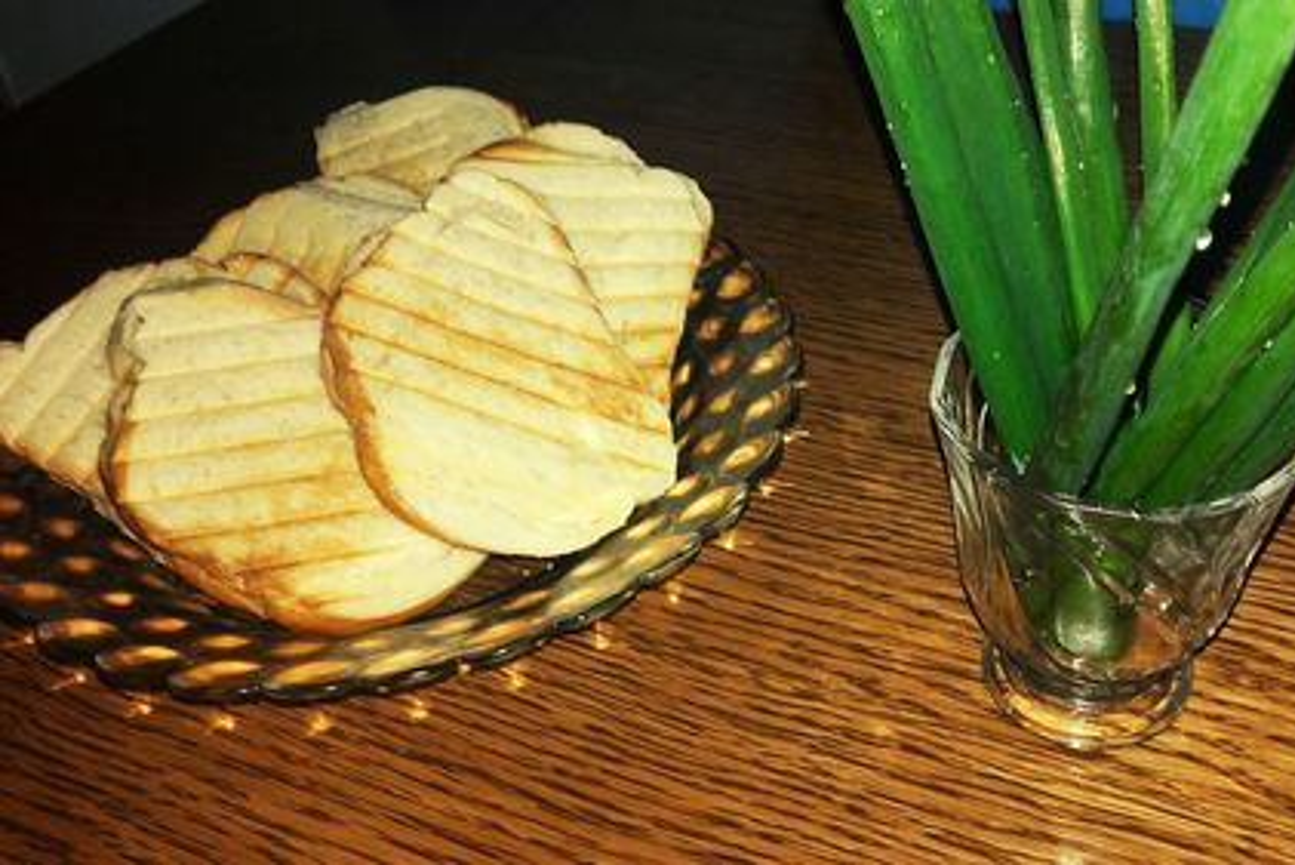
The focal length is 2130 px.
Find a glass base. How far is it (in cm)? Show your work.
Position in the image: (1084, 706)
Endpoints: (988, 691), (1179, 712)
Size in pixels = √((1179 - 988)² + (712 - 691)²) = 192 px
Physical size ≈ 4.1 cm
Depth = focal length · physical size / size in pixels = 2130 · 4.1 / 192 = 45.5 cm
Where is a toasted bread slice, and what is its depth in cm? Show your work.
Position in the image: (493, 380)
Endpoints: (404, 220), (585, 543)
Size in pixels = √((585 - 404)² + (543 - 220)²) = 370 px
Physical size ≈ 8.4 cm
Depth = focal length · physical size / size in pixels = 2130 · 8.4 / 370 = 48.4 cm
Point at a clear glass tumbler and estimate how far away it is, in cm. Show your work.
Position in the image: (1090, 580)
Endpoints: (930, 407), (1188, 666)
Size in pixels = √((1188 - 930)² + (666 - 407)²) = 366 px
Physical size ≈ 7.5 cm
Depth = focal length · physical size / size in pixels = 2130 · 7.5 / 366 = 43.6 cm
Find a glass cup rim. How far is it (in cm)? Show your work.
Position in the image: (1087, 506)
Endpoints: (930, 414), (1281, 494)
Size in pixels = √((1281 - 930)² + (494 - 414)²) = 360 px
Physical size ≈ 7.0 cm
Depth = focal length · physical size / size in pixels = 2130 · 7.0 / 360 = 41.4 cm
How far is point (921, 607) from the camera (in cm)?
48.9
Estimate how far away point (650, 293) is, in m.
0.525
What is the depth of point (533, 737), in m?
0.463
